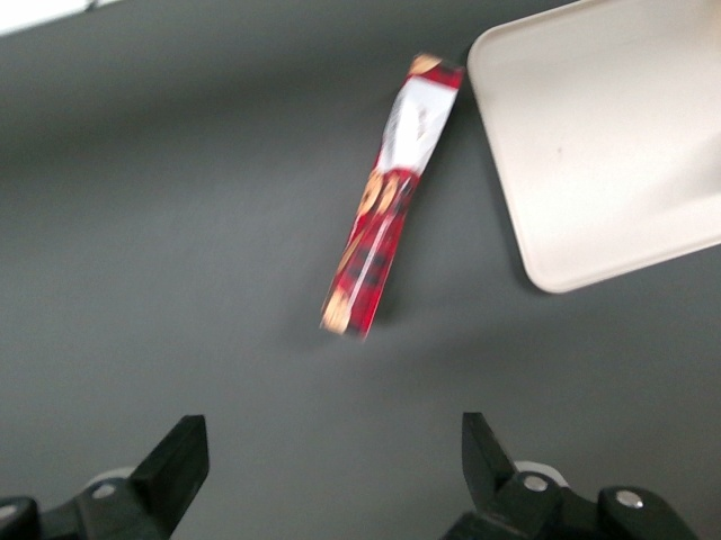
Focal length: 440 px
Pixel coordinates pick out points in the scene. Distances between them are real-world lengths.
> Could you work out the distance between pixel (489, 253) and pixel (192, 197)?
30.3cm
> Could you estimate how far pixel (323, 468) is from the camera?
45.5cm
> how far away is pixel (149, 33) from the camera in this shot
42.6cm
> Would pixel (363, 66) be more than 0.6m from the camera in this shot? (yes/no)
no
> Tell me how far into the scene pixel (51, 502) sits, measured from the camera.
45.7cm
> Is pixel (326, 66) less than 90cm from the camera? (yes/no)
yes
